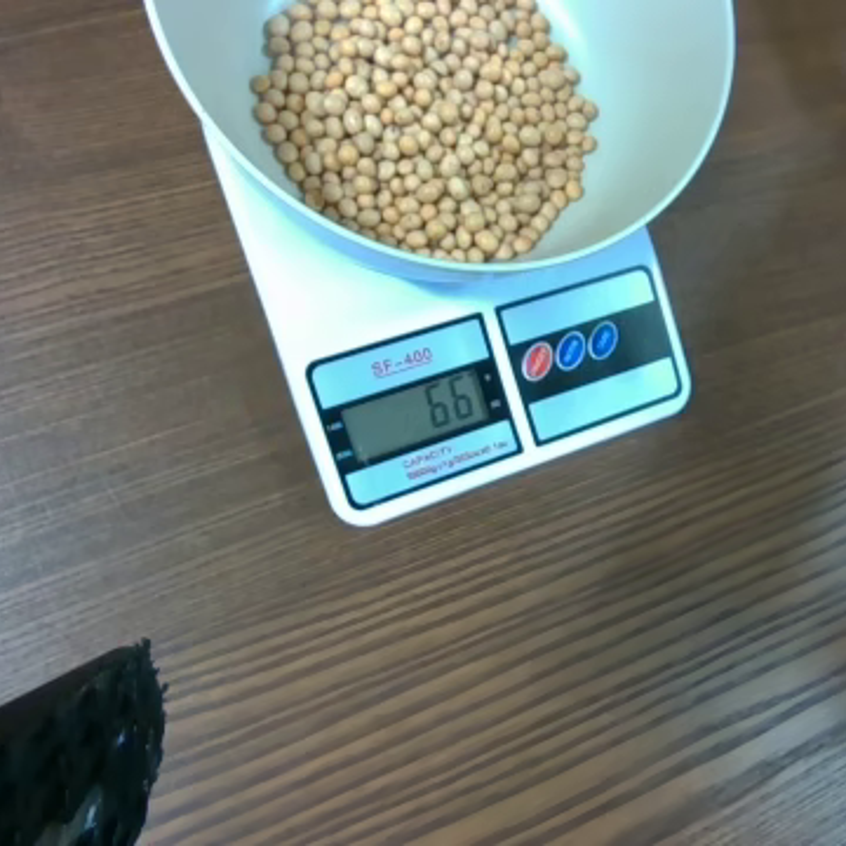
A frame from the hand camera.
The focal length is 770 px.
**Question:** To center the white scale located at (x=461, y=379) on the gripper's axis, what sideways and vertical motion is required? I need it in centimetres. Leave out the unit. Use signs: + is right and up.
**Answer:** -2.7, -3.8

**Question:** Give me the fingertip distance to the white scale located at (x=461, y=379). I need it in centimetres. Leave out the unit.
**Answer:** 19.9

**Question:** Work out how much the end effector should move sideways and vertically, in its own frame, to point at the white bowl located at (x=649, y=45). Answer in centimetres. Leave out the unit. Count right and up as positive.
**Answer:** 4.1, 7.4

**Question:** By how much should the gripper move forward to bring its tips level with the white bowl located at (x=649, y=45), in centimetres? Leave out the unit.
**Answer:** 22.7

